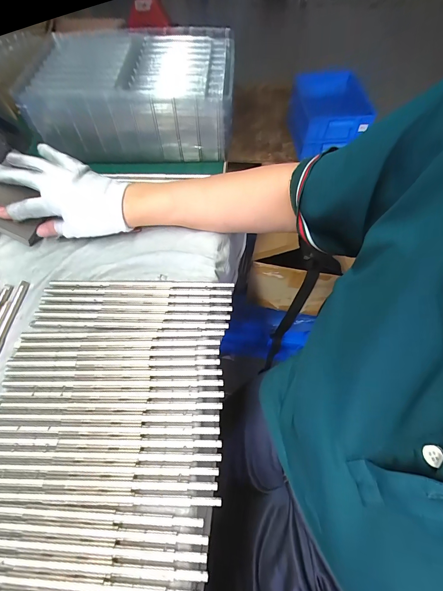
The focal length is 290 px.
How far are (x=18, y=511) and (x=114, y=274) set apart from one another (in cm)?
22.9

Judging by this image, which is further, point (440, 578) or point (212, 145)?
point (212, 145)

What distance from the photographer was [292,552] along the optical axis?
344mm

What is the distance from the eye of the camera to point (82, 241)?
36.8cm

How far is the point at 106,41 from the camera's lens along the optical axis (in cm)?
44.4

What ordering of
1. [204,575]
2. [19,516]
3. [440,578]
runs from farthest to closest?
[19,516], [204,575], [440,578]

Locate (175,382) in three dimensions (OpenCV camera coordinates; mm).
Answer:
(-43, 82, 278)

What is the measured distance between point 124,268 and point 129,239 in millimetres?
47

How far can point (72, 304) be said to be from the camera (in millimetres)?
327

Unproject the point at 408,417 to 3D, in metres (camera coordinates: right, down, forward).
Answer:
(0.108, 0.071, 0.170)

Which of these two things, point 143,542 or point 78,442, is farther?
point 78,442

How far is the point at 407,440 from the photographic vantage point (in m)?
0.168

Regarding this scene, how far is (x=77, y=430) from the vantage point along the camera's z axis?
261 millimetres

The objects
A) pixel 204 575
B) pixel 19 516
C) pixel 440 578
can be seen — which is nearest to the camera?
pixel 440 578

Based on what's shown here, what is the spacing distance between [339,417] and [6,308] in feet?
1.177

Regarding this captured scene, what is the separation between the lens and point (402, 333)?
177 mm

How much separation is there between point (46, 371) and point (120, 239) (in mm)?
174

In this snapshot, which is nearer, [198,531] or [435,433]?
[435,433]

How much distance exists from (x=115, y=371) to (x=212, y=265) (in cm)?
15.7

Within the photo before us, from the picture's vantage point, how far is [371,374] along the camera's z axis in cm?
19.1

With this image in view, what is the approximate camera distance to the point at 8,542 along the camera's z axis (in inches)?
8.83

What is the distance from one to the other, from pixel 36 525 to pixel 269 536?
28.2cm

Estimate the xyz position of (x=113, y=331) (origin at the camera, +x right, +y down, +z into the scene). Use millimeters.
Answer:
(-114, 38, 307)
